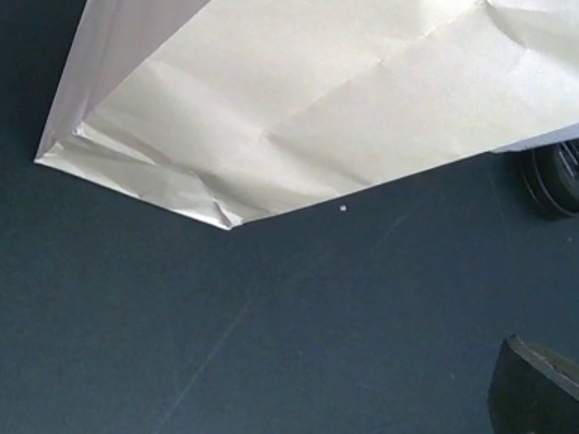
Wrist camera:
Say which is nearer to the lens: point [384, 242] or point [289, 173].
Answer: point [289, 173]
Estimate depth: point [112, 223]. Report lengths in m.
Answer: about 0.286 m
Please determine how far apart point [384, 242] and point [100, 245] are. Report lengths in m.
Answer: about 0.200 m
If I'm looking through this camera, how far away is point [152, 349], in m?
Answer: about 0.287 m
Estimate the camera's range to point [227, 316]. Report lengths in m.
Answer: about 0.318 m
